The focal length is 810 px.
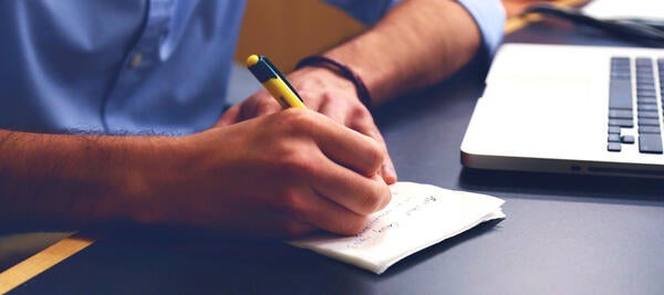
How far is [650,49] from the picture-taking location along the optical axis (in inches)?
37.8

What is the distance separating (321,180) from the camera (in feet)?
1.72

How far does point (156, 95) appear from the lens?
97 cm

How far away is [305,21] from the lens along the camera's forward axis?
2.09 metres

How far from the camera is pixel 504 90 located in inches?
30.9

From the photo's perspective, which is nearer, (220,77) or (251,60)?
(251,60)

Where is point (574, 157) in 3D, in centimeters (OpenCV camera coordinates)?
(19, 1, 62)

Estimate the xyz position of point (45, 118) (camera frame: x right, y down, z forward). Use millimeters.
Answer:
(-294, -30, 835)

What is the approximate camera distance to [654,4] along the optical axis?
1.20m

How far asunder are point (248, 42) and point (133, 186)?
166 centimetres

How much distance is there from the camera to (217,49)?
3.43 feet

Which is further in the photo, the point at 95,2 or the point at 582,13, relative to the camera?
the point at 582,13

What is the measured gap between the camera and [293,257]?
53 cm

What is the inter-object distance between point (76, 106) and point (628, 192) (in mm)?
563

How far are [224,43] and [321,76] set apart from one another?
0.94ft

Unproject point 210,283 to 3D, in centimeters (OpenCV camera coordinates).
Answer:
(-7, 8, 50)

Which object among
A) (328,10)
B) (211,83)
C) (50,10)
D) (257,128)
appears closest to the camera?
(257,128)

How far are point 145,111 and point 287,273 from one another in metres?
0.50

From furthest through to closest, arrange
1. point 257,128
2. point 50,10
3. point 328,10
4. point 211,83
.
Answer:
1. point 328,10
2. point 211,83
3. point 50,10
4. point 257,128

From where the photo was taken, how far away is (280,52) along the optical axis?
7.07 ft

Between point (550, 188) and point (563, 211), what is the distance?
0.13 ft

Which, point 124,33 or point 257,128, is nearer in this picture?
point 257,128

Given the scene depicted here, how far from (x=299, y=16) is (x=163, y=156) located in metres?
1.58
